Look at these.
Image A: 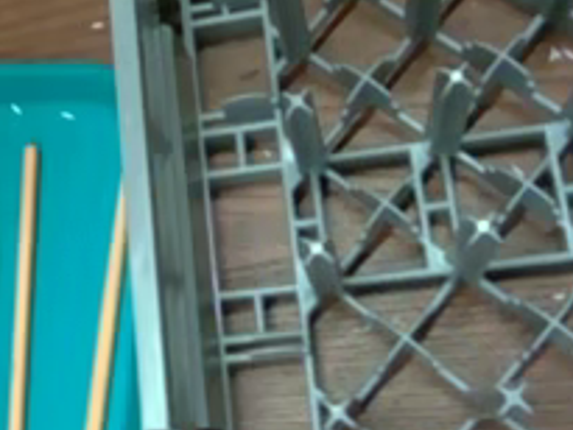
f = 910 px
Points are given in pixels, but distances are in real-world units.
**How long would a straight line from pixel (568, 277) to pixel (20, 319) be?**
228 mm

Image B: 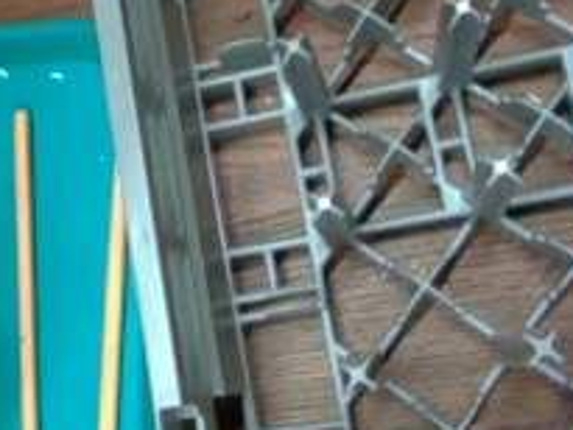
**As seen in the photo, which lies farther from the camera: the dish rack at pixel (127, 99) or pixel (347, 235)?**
Pixel (347, 235)

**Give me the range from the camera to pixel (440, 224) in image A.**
386 mm

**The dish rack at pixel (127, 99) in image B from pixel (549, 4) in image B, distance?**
179 mm

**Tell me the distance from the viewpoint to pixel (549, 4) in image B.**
376 mm

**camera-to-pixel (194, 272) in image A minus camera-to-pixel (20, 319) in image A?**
-52 mm

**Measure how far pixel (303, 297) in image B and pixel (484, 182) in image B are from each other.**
104 mm

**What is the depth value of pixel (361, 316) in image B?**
366 mm

